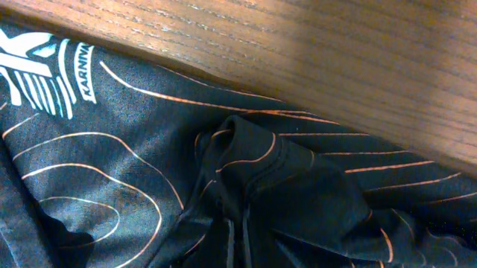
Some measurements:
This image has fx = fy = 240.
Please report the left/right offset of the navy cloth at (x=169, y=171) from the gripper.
Looks like 23 mm left.

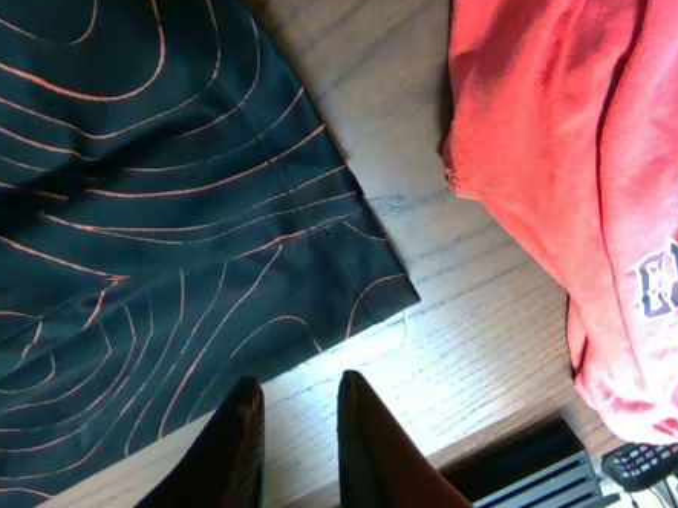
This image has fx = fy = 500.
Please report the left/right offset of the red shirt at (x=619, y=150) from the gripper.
Looks like 105 mm right.

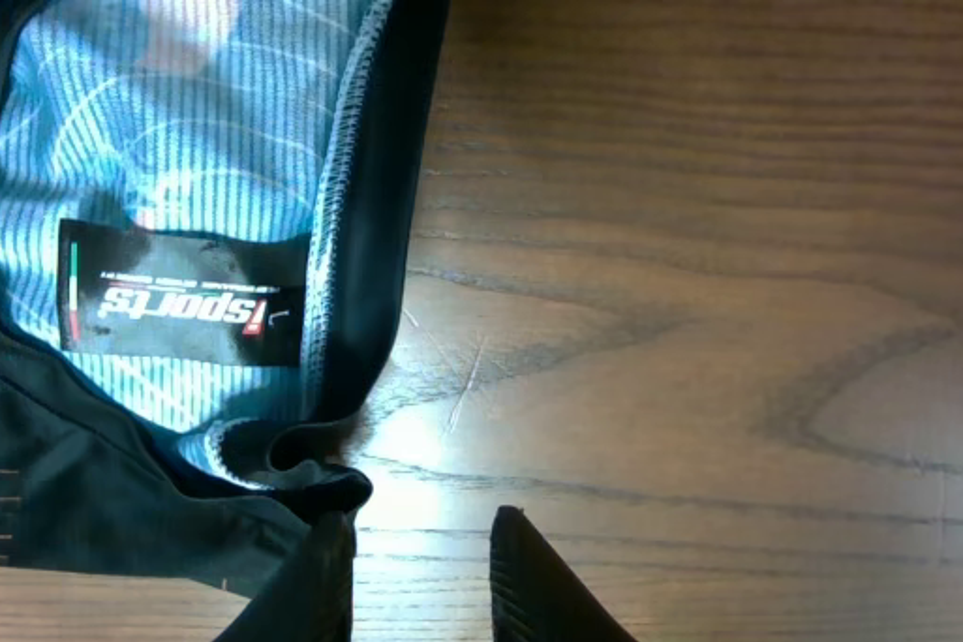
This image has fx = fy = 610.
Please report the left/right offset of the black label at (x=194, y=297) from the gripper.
Looks like 51 mm left.

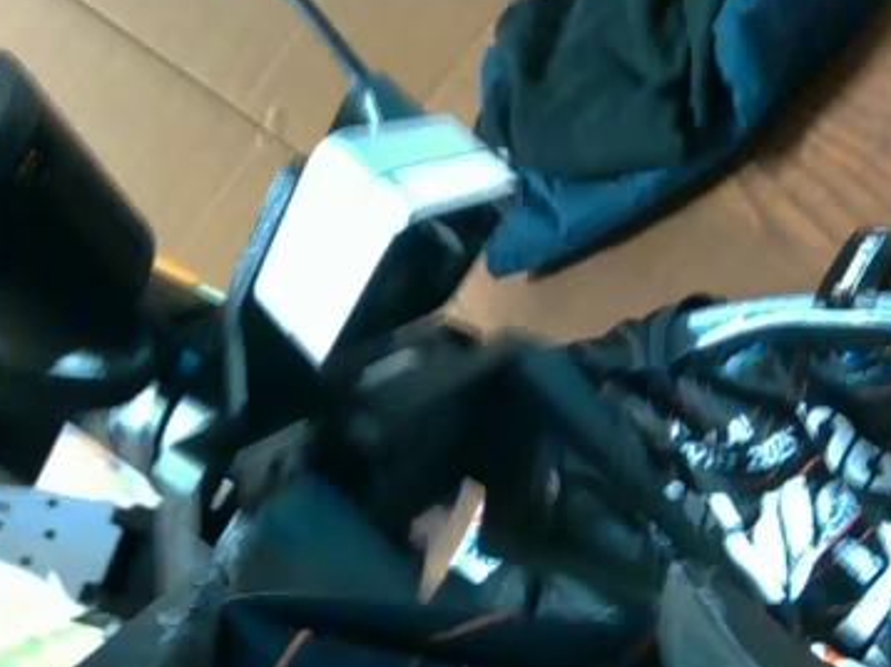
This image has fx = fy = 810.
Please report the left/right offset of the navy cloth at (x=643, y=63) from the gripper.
Looks like 117 mm right.

